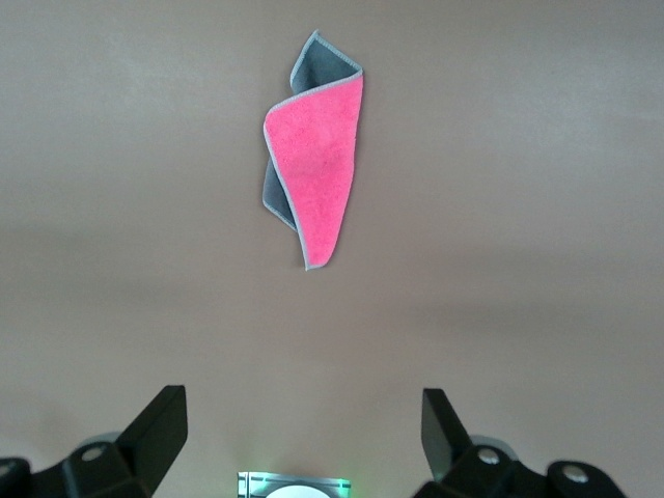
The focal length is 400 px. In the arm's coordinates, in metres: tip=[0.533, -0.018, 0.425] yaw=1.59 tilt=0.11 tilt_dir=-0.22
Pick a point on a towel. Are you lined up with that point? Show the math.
Towel: at (309, 130)
Spot straight below the gripper: (331, 226)
Error right in the picture ≈ -0.027 m
Error up in the picture ≈ 0.132 m
Picture right, in the arm's axes = (cos(yaw), sin(yaw)) = (cos(1.59), sin(1.59)) = (-0.019, 1.000)
Picture up, in the arm's axes = (-sin(yaw), cos(yaw)) = (-1.000, -0.019)
Move = error right * picture right + error up * picture up = -0.027 * (-0.019, 1.000) + 0.132 * (-1.000, -0.019) = (-0.131, -0.030) m
Goal = tip + move = (0.533, -0.018) + (-0.131, -0.030) = (0.402, -0.048) m
Distance to move = sqrt((-0.131)^2 + (-0.030)^2) = 0.134 m
Lined up (within 0.02 m)? 0.134 >= 0.02, so no
